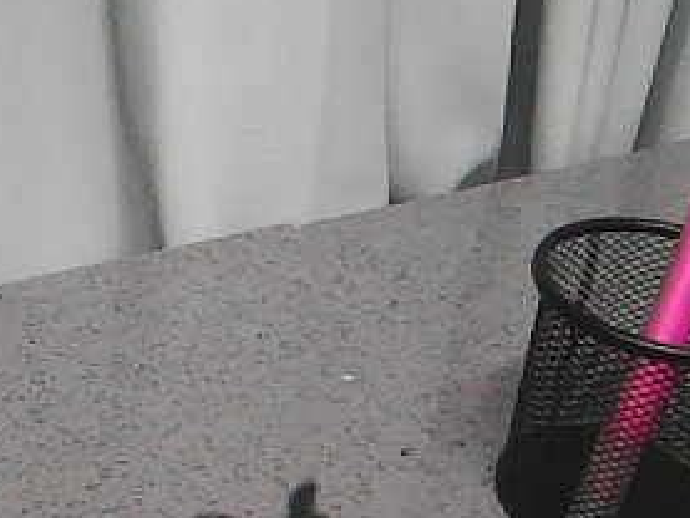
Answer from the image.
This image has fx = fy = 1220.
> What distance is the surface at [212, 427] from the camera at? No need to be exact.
Looking through the camera, the surface at [212, 427] is about 48 centimeters away.
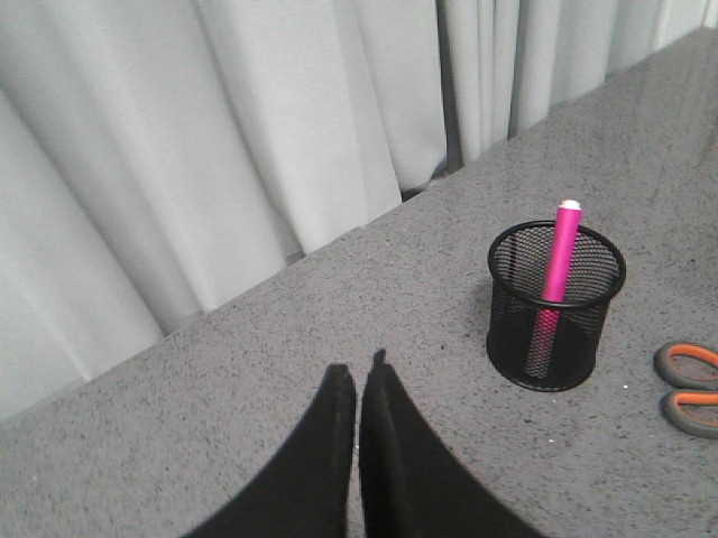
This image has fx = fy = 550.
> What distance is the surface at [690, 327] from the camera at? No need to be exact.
Looking through the camera, the surface at [690, 327] is about 44 centimeters away.
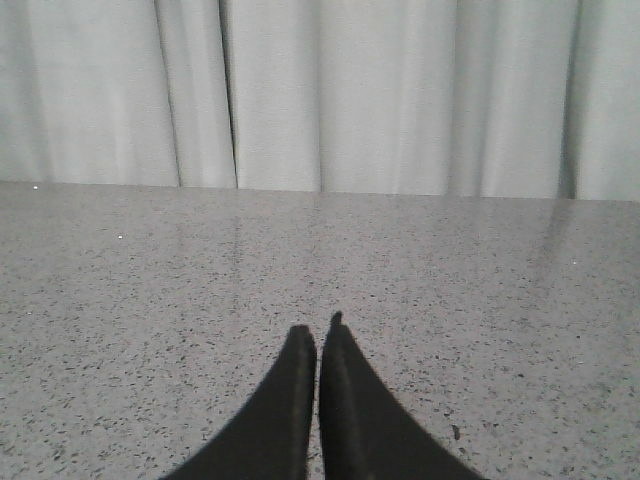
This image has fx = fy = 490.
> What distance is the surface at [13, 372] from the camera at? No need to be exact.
Looking through the camera, the surface at [13, 372] is about 27 centimeters away.
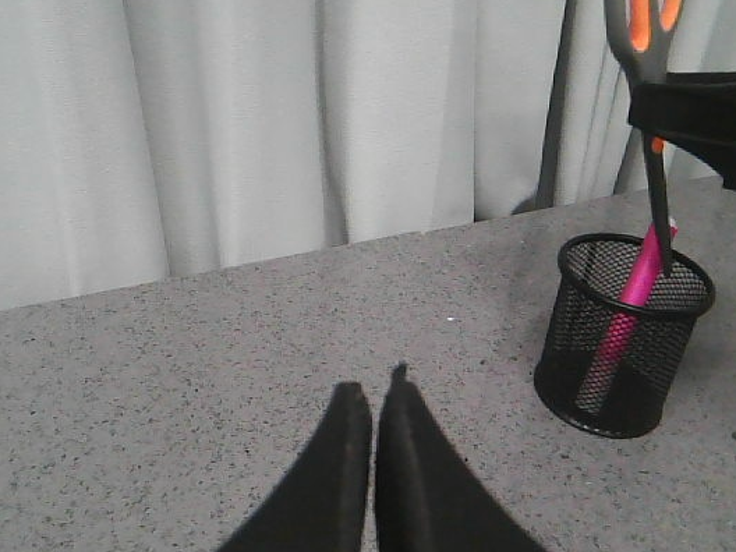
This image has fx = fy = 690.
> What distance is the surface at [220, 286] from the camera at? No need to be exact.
Looking through the camera, the surface at [220, 286] is about 53 centimeters away.
